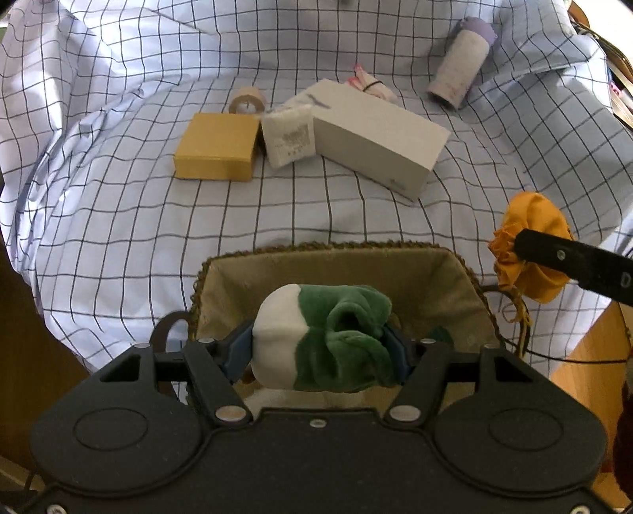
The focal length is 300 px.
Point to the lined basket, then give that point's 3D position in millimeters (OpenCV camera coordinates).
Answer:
[467, 284], at (131, 23, 240)

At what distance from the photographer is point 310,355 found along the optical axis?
4.67 inches

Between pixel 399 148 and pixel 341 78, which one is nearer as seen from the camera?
pixel 399 148

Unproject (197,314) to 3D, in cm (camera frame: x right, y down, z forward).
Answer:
(-8.6, 3.9, 19.1)

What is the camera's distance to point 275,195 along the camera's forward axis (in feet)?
0.969

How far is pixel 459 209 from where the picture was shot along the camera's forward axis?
29.7cm

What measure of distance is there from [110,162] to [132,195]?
74mm

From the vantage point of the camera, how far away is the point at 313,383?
120mm

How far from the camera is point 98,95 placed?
31.7 cm

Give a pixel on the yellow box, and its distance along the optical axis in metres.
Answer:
(215,146), 0.278 metres

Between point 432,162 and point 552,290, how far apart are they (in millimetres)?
172

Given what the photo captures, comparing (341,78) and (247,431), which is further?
(341,78)

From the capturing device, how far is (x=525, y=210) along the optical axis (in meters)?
0.159

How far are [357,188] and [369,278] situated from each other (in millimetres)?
102

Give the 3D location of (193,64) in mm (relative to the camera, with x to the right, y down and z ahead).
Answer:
(-215, -329, 389)

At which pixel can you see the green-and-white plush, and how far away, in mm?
[322,339], 119 mm

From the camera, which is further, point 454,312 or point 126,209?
point 126,209

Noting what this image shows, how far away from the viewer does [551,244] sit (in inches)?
5.03

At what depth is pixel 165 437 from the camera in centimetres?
4.7

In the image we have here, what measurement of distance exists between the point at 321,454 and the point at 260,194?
0.902ft

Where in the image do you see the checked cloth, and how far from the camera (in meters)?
(118,178), 0.286 meters

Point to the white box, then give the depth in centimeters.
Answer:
(375, 138), 27.5 centimeters
